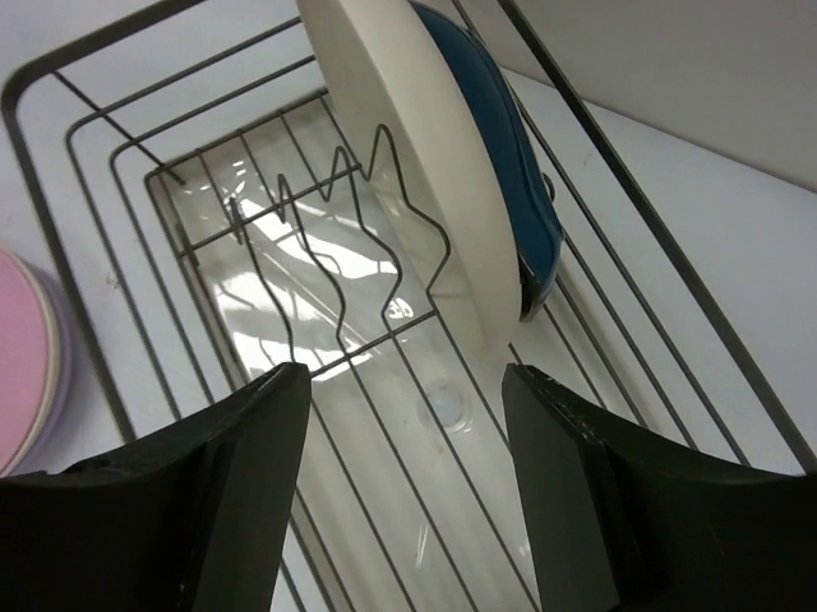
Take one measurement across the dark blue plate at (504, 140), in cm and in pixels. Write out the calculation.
Physical span ≈ 11.5 cm
Edges: (457, 26), (549, 289)
Span in pixels = √((549 - 457)² + (289 - 26)²) = 279 px
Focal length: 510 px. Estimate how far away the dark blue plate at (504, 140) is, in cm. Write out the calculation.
Distance = focal length × physical span / span in pixels = 510 × 11.5 / 279 = 21.0 cm
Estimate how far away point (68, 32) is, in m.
0.42
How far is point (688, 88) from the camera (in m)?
0.34
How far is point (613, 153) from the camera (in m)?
0.23
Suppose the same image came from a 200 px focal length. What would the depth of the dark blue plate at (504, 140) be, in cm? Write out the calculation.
Distance = focal length × physical span / span in pixels = 200 × 11.5 / 279 = 8.2 cm
